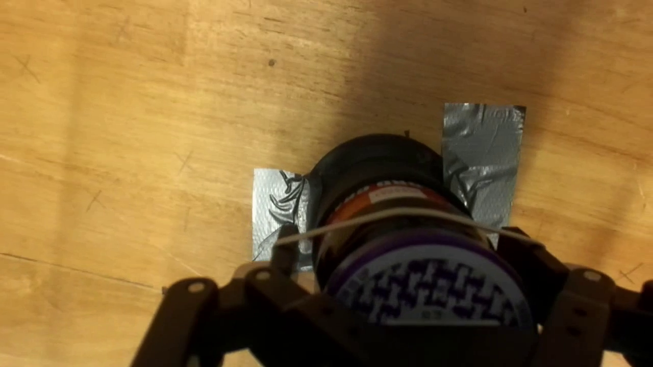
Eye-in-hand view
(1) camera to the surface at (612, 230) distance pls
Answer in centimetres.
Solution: About 24.0 centimetres.
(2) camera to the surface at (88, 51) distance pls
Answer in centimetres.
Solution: About 22.6 centimetres.
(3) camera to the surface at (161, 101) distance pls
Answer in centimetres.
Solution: About 23.1 centimetres.
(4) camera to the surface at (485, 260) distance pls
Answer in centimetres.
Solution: About 11.0 centimetres.
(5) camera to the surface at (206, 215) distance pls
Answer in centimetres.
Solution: About 24.5 centimetres.
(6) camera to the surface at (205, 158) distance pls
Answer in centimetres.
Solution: About 23.7 centimetres.
